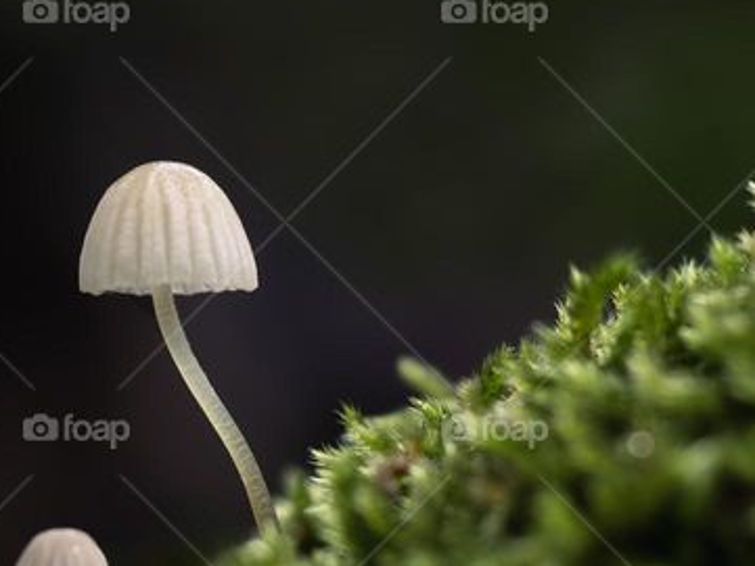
Could you tell me how far apart pixel (561,487) and the mushroom stem at (214,410) really are?
1.5 in
Which of pixel (561,487) or the mushroom stem at (214,410) is the shorter distance from the camera?
pixel (561,487)
What's the extra depth of the mushroom at (166,264) beyond pixel (672,425)?
1.5 in
How far off is pixel (649,479) from whoever took this picture?
2.9 in
please estimate depth for pixel (695,544)
2.9 in
